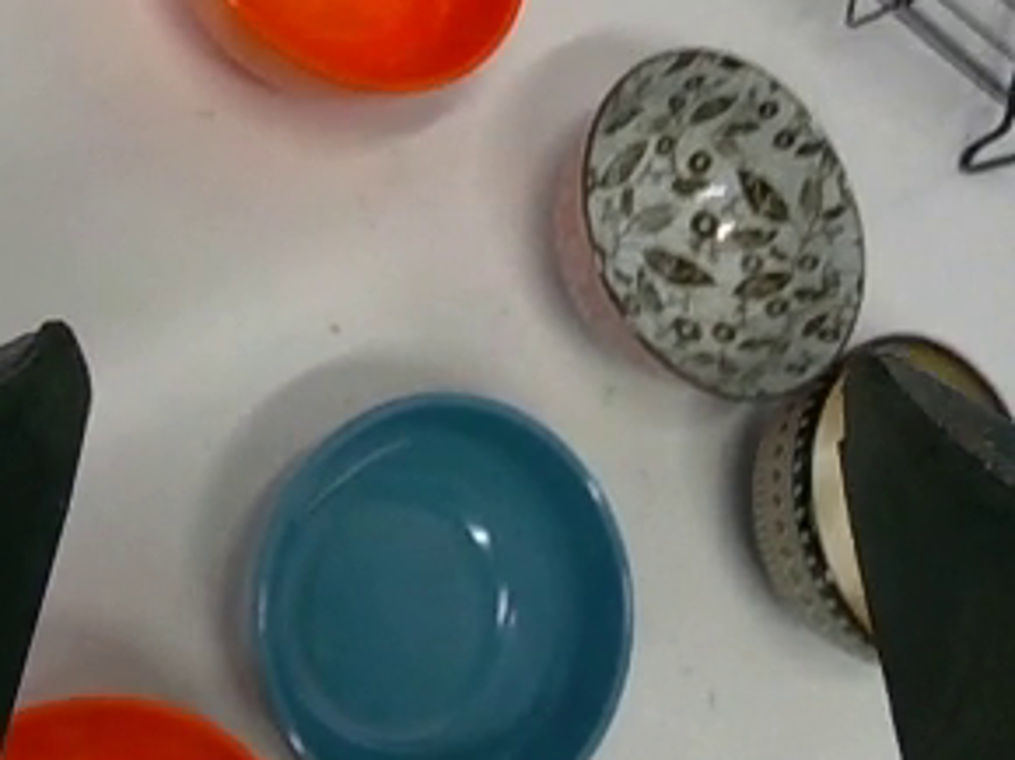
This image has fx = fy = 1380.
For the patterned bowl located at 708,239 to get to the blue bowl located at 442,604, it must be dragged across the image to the left.
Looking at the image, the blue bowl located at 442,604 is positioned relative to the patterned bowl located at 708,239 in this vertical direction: down.
